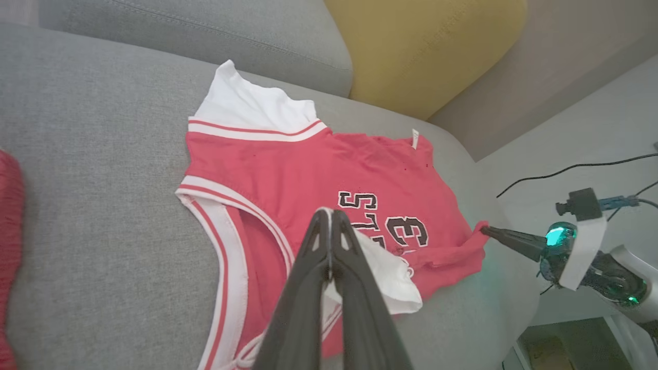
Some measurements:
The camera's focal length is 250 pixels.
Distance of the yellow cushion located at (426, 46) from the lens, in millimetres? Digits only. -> 548
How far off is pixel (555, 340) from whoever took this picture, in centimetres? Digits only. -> 77.0
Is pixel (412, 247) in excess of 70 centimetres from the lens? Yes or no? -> no
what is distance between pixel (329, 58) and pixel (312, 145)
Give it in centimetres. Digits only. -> 35.3
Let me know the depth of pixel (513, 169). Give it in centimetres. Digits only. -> 87.8
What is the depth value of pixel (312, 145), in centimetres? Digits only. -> 29.9
